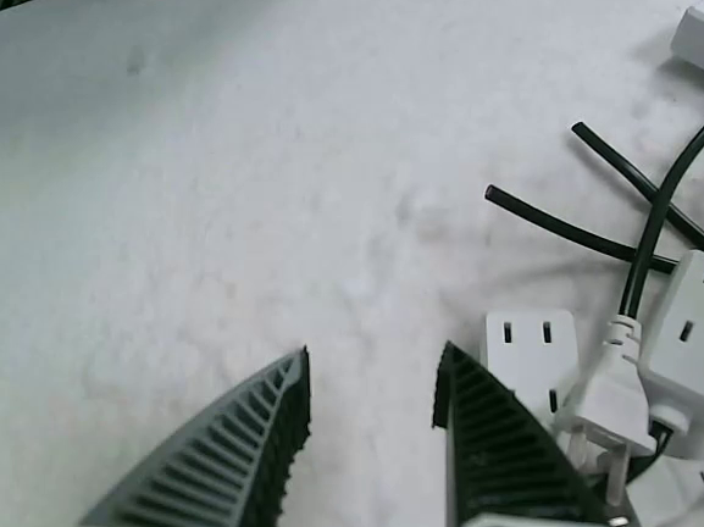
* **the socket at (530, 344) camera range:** 16.5 cm
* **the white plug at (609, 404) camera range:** 14.2 cm
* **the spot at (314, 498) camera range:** 16.9 cm
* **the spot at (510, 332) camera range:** 16.9 cm
